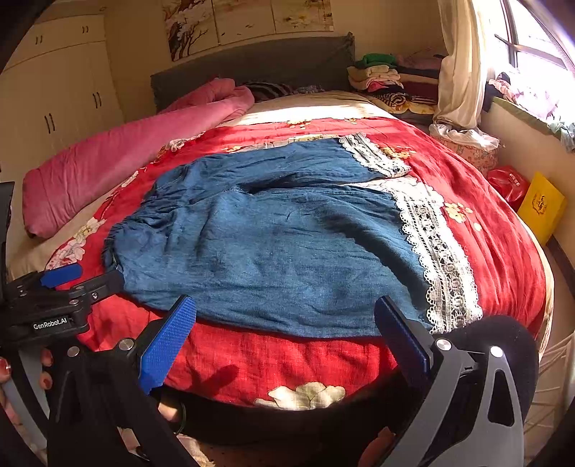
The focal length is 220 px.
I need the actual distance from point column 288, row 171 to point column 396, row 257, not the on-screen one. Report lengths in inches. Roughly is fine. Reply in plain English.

A straight line from point column 288, row 171 to point column 396, row 257 would be 8 in long.

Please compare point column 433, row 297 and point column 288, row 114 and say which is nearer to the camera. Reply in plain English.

Measured from the camera, the closer of point column 433, row 297 and point column 288, row 114 is point column 433, row 297.

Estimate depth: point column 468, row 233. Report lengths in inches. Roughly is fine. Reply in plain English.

Measured from the camera, point column 468, row 233 is 9 in away.

